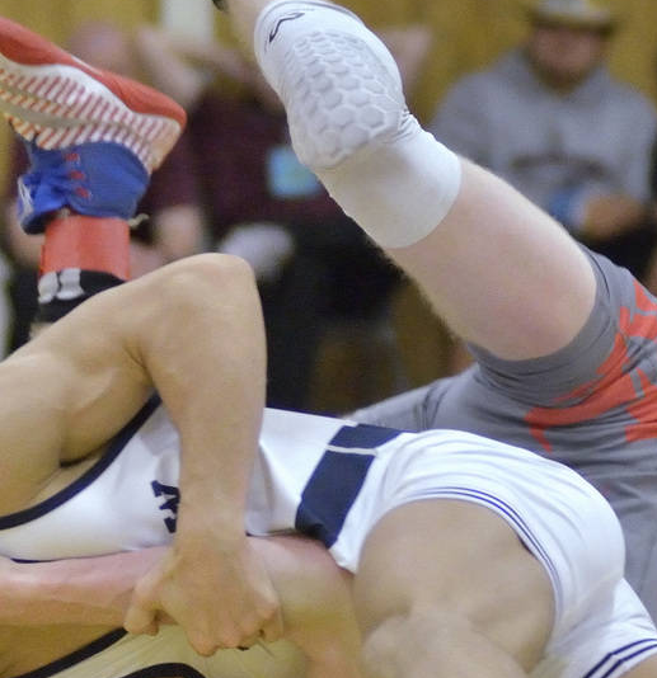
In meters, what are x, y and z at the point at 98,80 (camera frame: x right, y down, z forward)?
(-0.32, -0.37, 6.23)

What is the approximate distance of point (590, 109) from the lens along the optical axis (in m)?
14.9

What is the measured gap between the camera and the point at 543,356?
4942mm

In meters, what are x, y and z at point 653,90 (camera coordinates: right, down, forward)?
(1.19, -0.91, 16.17)

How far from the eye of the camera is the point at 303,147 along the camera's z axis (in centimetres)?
446

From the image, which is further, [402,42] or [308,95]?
[402,42]

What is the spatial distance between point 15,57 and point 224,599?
1.95 meters

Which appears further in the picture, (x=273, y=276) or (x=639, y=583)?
(x=273, y=276)

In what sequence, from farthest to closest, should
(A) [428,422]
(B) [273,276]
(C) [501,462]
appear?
(B) [273,276] → (A) [428,422] → (C) [501,462]

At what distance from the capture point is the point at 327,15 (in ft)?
15.5

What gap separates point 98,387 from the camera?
4507 millimetres

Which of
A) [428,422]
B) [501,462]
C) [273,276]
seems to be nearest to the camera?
[501,462]

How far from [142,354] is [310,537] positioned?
0.26 metres

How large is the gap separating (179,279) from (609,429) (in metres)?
0.74

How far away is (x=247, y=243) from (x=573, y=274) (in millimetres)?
8679

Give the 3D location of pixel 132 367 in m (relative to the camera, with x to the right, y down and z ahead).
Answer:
(-0.20, 0.03, 4.53)

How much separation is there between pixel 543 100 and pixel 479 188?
10143 millimetres

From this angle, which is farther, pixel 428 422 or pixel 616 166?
pixel 616 166

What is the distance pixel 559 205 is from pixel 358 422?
9311mm

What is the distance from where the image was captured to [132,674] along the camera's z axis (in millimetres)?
4501

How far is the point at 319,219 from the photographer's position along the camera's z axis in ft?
45.4

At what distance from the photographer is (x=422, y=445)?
457cm

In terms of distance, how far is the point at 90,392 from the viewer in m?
4.49
